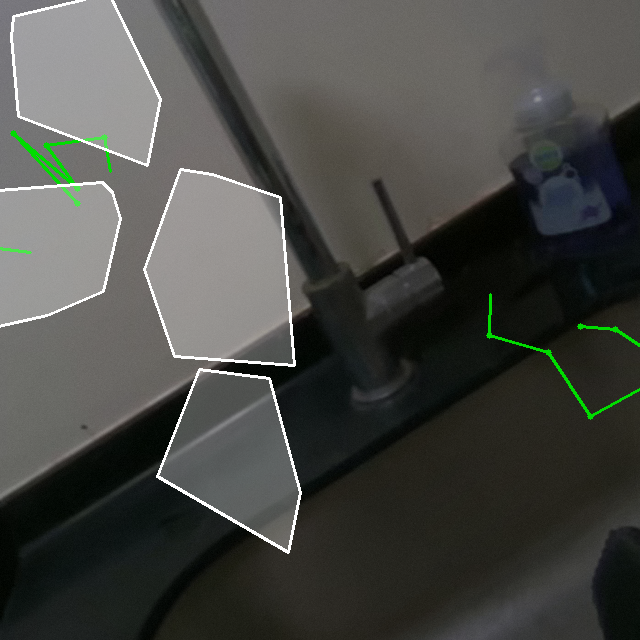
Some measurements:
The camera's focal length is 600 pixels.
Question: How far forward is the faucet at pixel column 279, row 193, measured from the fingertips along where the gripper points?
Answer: Close to 32.6 centimeters.

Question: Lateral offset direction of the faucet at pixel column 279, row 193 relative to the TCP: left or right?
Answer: Left, I think.

